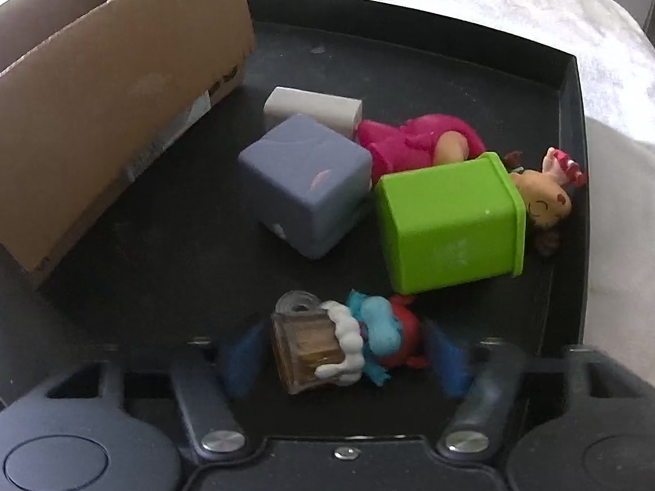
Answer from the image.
To get to the lime-green cube near [453, 223], must the white block near [339, 113] move right or left in the picture?
a. left
b. right
b
If the robot picked up the black tray near [175, 263], would it need to carry it left or right to reach the purple-grey cube near [305, 175]?
a. right
b. left
a
On screen, is the white block near [339, 113] positioned down or up compared with the lime-green cube near [453, 223]?
a. down
b. up
b
